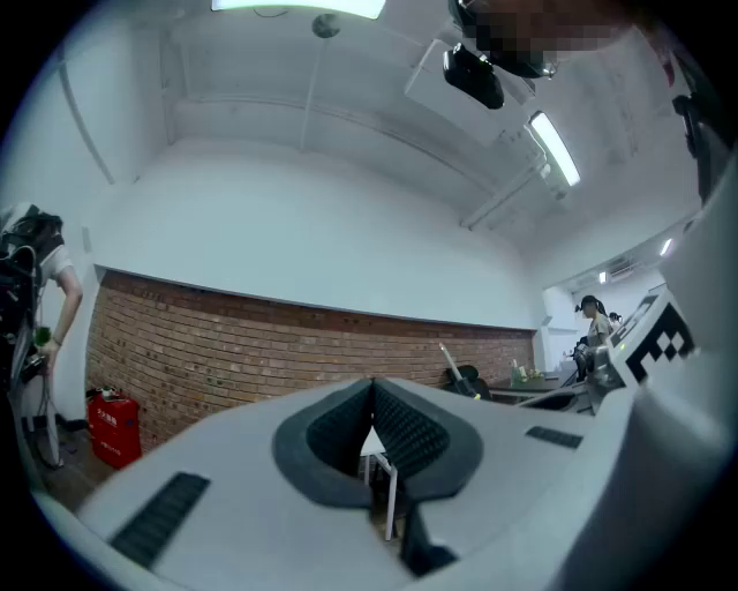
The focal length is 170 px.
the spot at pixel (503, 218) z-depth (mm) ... 2308
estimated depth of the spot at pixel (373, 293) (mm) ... 1264
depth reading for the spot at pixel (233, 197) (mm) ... 1054
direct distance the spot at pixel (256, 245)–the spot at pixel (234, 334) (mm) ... 606
